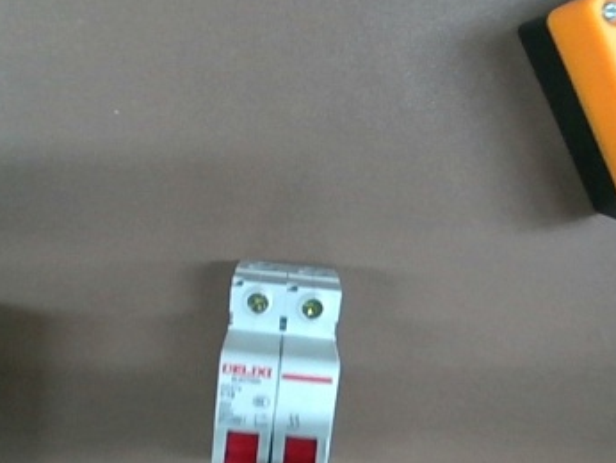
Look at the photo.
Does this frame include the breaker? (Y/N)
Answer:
Y
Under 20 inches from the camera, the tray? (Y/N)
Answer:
I can't tell, because I don't see any tray.
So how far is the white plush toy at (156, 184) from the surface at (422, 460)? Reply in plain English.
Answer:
I can't answer that: there isn't a white plush toy in the photo.
